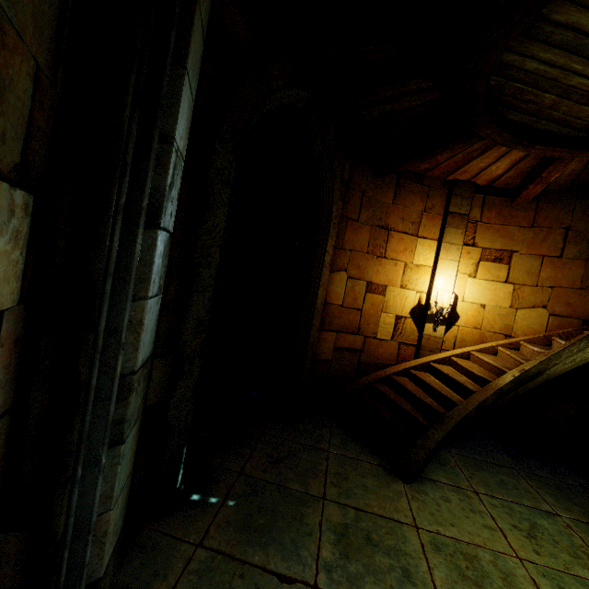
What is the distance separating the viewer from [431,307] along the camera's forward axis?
7016mm

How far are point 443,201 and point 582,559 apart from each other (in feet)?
21.1

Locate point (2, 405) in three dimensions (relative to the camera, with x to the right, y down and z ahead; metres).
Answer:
(-1.07, 0.41, 1.08)

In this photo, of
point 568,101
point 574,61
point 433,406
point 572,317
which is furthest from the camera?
point 572,317

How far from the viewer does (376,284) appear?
695 centimetres

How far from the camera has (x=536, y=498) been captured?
180 inches

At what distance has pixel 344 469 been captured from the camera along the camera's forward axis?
438 centimetres

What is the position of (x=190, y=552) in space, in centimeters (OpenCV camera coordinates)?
(-96, 236, 270)

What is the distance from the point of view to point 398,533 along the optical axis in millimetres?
3375

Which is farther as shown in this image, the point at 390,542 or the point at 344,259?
the point at 344,259

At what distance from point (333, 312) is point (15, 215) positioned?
5911mm

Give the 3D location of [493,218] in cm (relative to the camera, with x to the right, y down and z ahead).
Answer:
(469, -179, 693)

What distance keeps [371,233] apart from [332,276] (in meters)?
1.42

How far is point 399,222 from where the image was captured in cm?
696

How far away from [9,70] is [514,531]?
589 centimetres

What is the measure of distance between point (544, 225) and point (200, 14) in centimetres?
792

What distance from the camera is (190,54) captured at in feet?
4.75

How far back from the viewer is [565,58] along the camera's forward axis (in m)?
3.06

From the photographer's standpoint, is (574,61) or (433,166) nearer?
(574,61)

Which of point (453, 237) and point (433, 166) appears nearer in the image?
point (433, 166)

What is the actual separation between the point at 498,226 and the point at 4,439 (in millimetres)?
8519

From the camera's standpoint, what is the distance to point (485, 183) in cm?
686

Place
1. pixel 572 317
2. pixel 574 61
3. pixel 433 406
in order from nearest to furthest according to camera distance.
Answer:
pixel 574 61
pixel 433 406
pixel 572 317
